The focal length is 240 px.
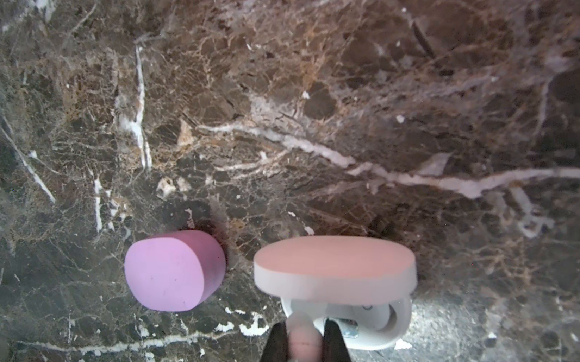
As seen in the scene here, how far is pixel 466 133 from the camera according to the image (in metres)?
0.097

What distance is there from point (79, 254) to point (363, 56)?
252 mm

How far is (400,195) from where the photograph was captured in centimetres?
10.8

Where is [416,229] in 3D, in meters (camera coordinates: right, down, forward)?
(0.059, 0.021, 0.106)

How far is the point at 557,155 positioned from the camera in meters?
0.086

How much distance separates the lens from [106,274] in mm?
191

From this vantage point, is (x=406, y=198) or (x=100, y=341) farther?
(x=100, y=341)

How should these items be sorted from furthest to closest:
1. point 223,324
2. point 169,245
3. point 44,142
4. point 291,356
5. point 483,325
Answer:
point 44,142, point 223,324, point 169,245, point 483,325, point 291,356

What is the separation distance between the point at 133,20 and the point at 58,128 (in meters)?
0.106

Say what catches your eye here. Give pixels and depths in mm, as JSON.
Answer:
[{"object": "closed lilac case", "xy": [175, 269], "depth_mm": 129}, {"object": "open white charging case", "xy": [379, 328], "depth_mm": 95}, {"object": "white earbud", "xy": [305, 347], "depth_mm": 76}]

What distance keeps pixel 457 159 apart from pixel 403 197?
0.086 ft

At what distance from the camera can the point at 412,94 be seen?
10.4cm

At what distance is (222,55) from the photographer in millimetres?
138

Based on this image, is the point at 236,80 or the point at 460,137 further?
the point at 236,80

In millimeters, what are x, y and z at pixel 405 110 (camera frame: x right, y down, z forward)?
(52, -29, 105)

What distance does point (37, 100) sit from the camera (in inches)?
8.02

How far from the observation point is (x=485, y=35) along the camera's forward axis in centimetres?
9.3

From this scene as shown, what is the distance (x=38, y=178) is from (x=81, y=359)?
15.5 centimetres
